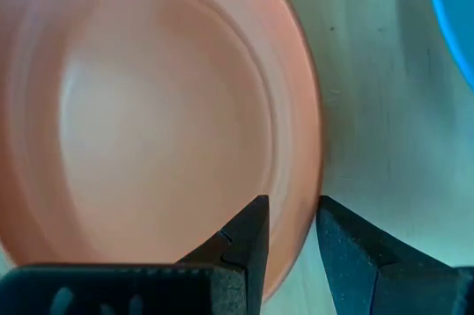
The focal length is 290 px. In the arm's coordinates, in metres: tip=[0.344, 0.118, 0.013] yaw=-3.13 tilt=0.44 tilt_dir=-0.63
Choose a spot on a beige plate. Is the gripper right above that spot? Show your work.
Beige plate: pixel (154, 125)
Going straight down, the gripper lands at: (300, 206)
Error right in the image ~ -0.080 m
Error up in the image ~ 0.034 m
Image right, in the arm's axes = (cos(yaw), sin(yaw)) = (cos(-3.13), sin(-3.13)) = (-1.000, -0.012)
Image up, in the arm's axes = (-sin(yaw), cos(yaw)) = (0.012, -1.000)
Move = error right * image right + error up * image up = -0.080 * (-1.000, -0.012) + 0.034 * (0.012, -1.000) = (0.080, -0.033) m
New position = tip + move = (0.344, 0.118) + (0.080, -0.033) = (0.424, 0.085) m
Length of the move = sqrt(0.080**2 + (-0.033)**2) = 0.087 m
Lined up (within 0.02 m)? 0.087 >= 0.02, so no
